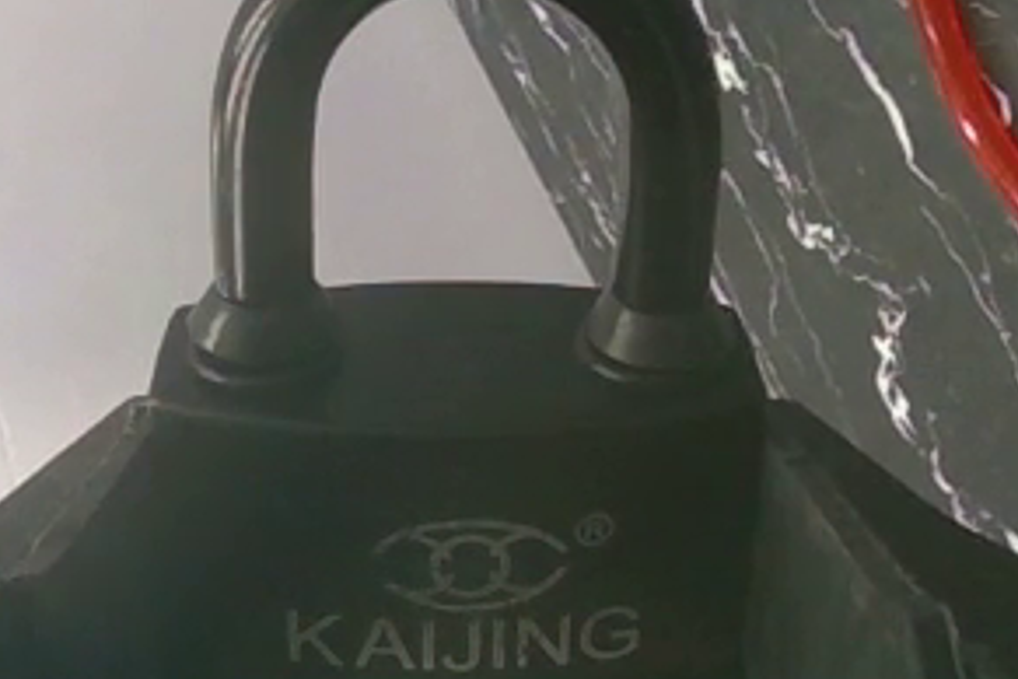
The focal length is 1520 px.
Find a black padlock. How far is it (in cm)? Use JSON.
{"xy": [460, 456], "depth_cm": 12.9}
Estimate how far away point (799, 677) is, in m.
0.116
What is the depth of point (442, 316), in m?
0.141
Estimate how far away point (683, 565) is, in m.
0.134
